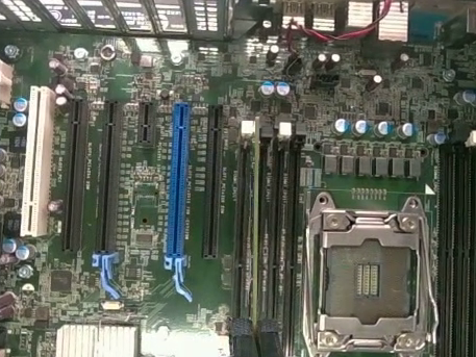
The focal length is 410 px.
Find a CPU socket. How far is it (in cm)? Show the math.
Pixel: (367, 288)
Opposite edges: (367, 351), (373, 211)
Size in pixels = √((373 − 367)² + (351 − 211)²) = 140 px
Physical size ≈ 8.3 cm
Depth = focal length × physical size / size in pixels = 410 × 8.3 / 140 = 24.3 cm
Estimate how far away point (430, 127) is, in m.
0.255
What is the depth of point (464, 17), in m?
0.238
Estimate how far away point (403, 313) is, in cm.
24.6
